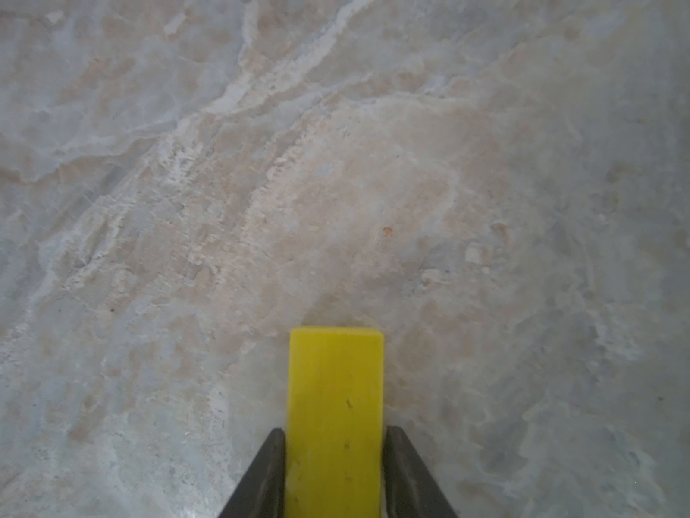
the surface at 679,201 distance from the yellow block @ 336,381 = 13.0 cm.
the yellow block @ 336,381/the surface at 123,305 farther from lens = The surface at 123,305.
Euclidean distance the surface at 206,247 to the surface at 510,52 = 13.4 cm.
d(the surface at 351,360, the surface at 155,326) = 7.6 cm.
